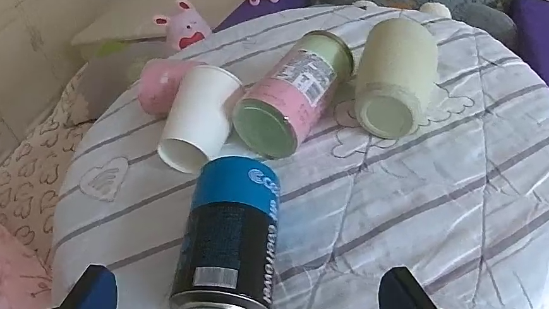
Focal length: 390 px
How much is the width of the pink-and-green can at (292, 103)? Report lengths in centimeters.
approximately 6.0 cm
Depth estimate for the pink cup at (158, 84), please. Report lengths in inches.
approximately 16.6 in
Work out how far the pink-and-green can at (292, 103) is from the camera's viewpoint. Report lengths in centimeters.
approximately 32.7 cm
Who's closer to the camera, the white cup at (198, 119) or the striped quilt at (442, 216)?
the striped quilt
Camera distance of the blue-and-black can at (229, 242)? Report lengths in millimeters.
approximately 235 mm
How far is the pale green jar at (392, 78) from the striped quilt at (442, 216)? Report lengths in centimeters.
approximately 12.1 cm
